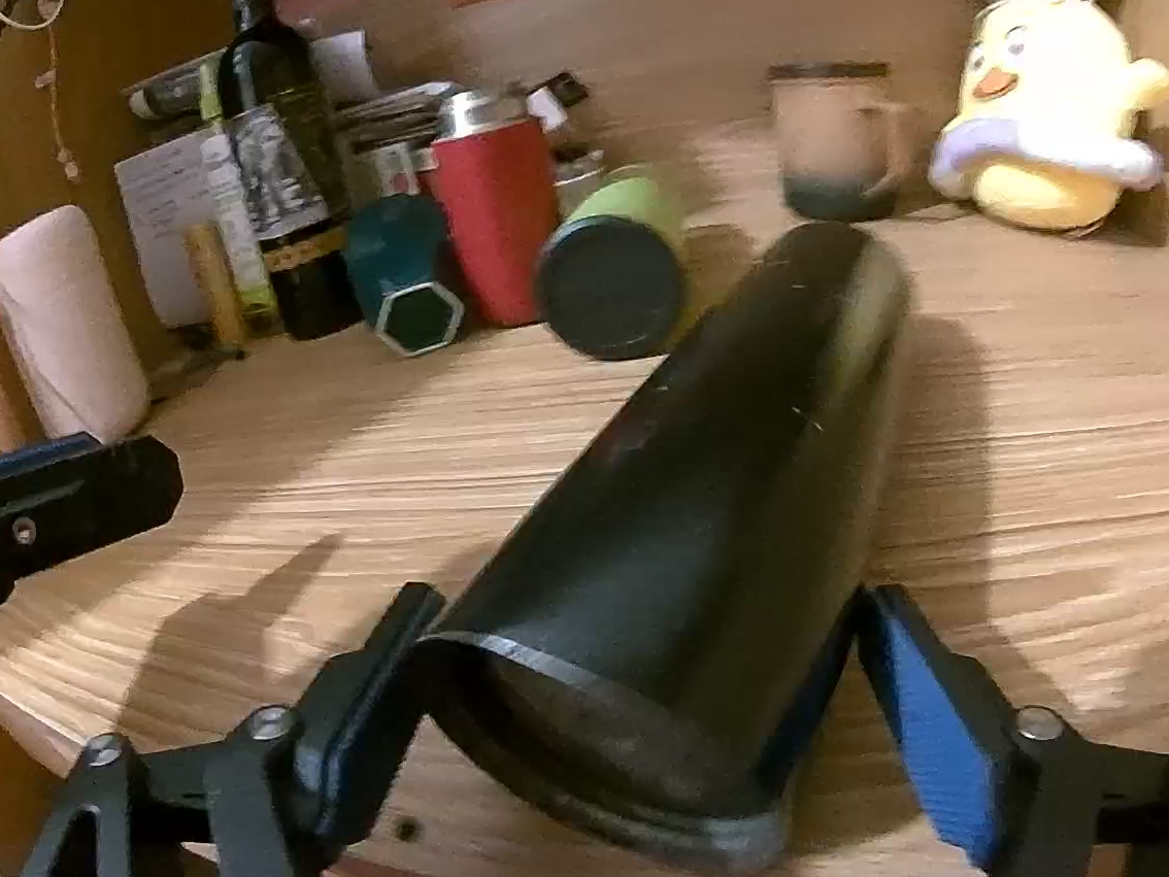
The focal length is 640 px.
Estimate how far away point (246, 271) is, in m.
0.39
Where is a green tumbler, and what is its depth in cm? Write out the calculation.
Location: (616, 263)
Edge pixels: (537, 272), (683, 258)
Size in the image = sqrt((683 - 537)**2 + (272 - 258)**2) = 147 px
Physical size ~ 6.2 cm
Distance from the camera = focal length * physical size / size in the image = 640 * 6.2 / 147 = 27.0 cm
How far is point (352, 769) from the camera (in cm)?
6.7
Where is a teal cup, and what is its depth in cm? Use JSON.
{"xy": [405, 278], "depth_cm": 29.9}
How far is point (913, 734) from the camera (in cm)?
8.3
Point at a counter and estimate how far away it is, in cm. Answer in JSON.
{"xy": [1127, 469], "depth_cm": 16.4}
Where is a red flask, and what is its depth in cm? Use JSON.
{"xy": [493, 216], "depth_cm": 30.1}
